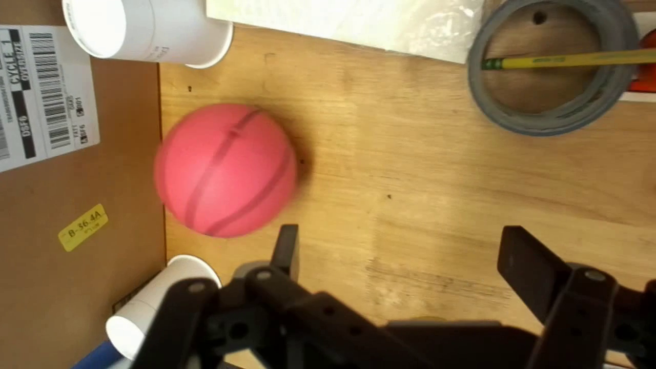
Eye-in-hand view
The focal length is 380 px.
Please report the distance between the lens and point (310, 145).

approximately 14.4 in

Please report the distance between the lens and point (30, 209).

approximately 12.2 in

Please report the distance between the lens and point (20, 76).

approximately 11.0 in

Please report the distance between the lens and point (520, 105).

approximately 11.2 in

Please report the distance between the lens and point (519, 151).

approximately 11.7 in

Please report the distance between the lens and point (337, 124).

approximately 13.7 in

